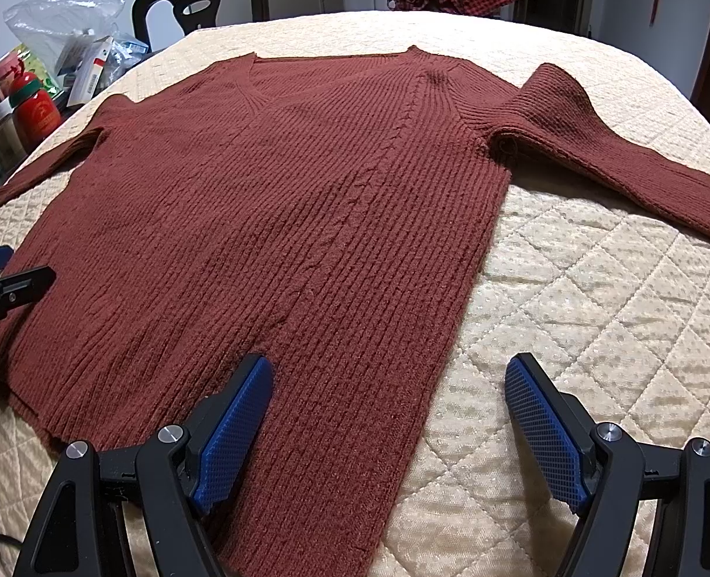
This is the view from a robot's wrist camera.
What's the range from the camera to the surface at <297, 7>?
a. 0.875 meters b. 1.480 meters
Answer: a
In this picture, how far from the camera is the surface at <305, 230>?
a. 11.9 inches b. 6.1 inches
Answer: b
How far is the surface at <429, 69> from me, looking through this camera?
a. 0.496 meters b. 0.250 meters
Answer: b
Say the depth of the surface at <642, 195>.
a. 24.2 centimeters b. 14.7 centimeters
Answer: b
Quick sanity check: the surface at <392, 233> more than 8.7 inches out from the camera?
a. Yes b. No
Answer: b
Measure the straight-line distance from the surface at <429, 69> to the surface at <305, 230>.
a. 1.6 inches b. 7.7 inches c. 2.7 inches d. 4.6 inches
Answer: b
